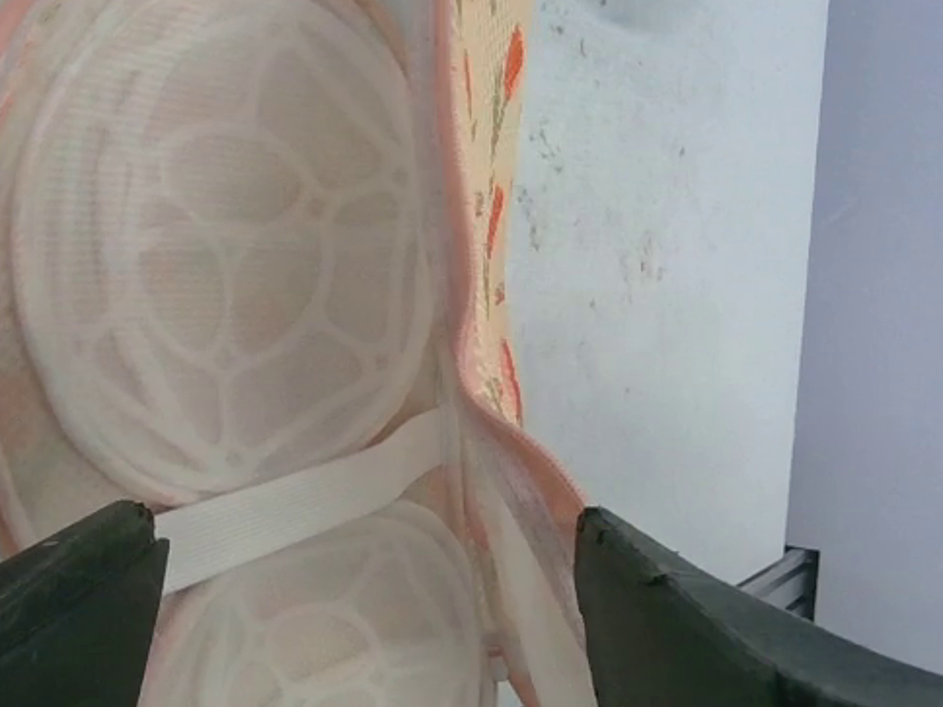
**Scanning this image left to right, as in English, would you reach the bag at [221, 152] after or before the centre?**
before

**Would a small rightward step of the gripper, as seen by the wrist camera, shrink its side-to-side gap to the white strap at [248, 522]?**
no

